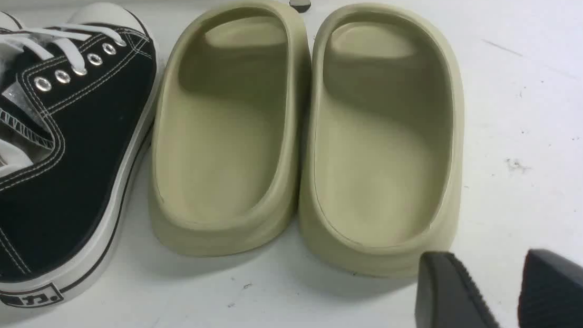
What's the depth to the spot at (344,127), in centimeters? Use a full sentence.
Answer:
In this image, the depth of the spot at (344,127) is roughly 35.8 cm.
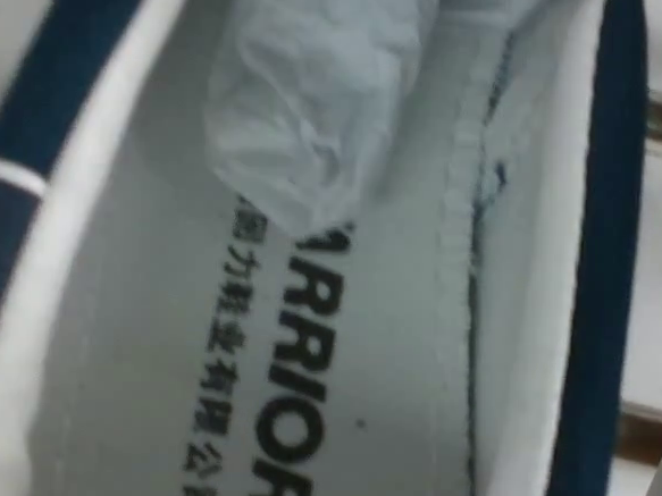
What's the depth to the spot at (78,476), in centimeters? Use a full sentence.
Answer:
In this image, the depth of the spot at (78,476) is roughly 12.7 cm.
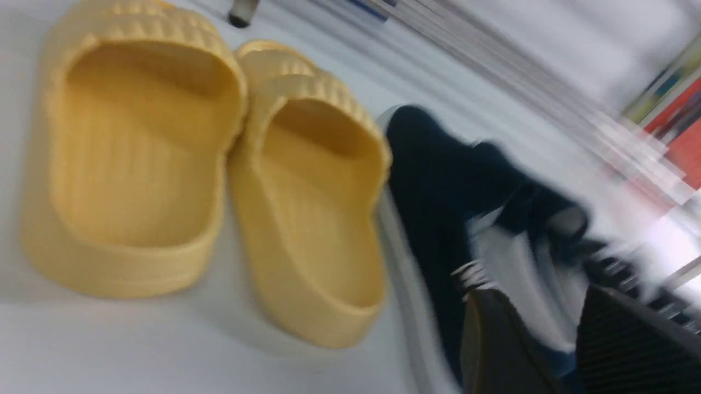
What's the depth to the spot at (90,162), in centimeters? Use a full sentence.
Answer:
In this image, the depth of the spot at (90,162) is roughly 23.7 cm.
